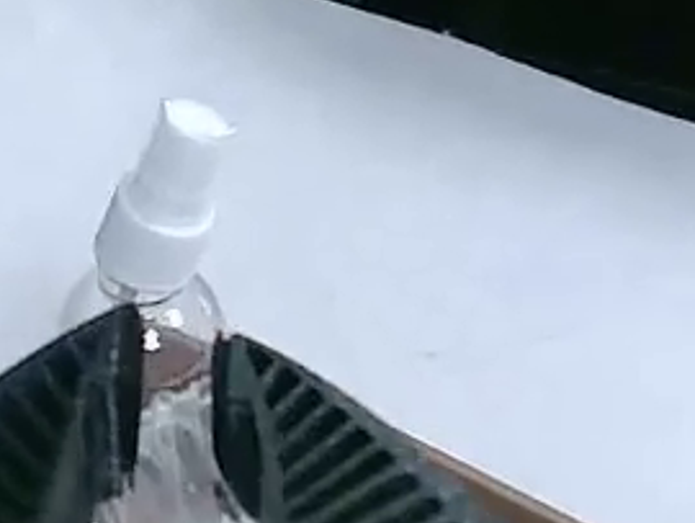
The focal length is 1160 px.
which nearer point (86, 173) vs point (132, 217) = point (132, 217)
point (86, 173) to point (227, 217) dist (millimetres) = 50
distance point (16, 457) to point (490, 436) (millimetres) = 249
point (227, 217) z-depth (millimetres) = 376
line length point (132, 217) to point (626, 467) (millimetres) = 176
